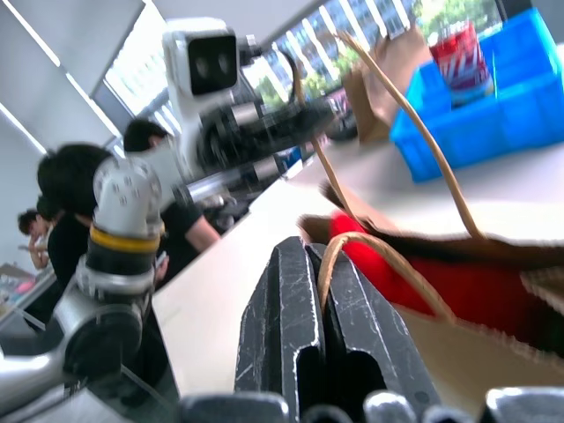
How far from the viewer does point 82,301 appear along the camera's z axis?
30.1cm

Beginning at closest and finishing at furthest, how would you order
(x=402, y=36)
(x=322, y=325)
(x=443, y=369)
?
(x=322, y=325) < (x=443, y=369) < (x=402, y=36)

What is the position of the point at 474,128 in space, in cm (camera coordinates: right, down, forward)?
(24.4, -10.3, 42.5)

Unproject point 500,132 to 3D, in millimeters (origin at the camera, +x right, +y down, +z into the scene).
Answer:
(271, -96, 418)

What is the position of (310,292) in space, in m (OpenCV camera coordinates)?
(0.006, 0.015, 0.067)

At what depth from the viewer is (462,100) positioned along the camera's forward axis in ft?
1.60

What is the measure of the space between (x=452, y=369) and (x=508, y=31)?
1.640ft

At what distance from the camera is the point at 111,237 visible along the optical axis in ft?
0.97

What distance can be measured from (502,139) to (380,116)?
0.25 metres

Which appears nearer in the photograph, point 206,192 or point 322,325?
point 322,325

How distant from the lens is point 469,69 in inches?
18.02

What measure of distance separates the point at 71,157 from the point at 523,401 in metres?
1.02

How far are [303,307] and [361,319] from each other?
0.42 inches

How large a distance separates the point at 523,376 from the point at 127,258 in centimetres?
28.8

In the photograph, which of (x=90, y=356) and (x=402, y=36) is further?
(x=402, y=36)

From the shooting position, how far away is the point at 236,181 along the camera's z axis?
0.23 m

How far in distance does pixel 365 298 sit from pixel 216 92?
0.20m

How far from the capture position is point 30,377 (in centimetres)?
28.7

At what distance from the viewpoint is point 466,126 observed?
1.401 feet

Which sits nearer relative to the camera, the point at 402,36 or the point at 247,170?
the point at 247,170

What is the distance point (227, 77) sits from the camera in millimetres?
232

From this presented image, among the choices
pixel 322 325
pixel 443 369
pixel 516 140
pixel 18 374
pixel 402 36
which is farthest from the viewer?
pixel 402 36

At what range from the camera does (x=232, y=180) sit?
0.24 meters
